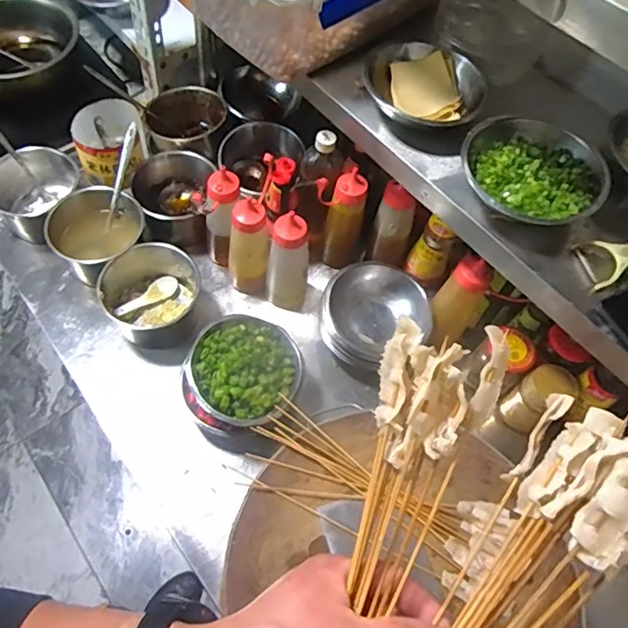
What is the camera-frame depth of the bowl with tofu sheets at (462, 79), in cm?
73.4
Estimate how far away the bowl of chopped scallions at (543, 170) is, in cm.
64.8
